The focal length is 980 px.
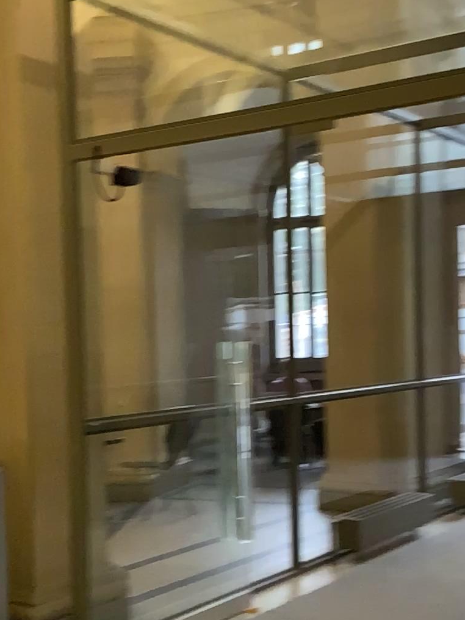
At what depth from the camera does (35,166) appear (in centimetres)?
504

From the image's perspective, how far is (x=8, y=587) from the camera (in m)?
4.90

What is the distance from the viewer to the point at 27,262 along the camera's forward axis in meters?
4.99

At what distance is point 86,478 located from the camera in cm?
471

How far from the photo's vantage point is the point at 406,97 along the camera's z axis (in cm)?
369

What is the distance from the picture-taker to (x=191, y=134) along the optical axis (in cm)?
434

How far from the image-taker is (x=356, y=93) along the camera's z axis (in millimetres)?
3819
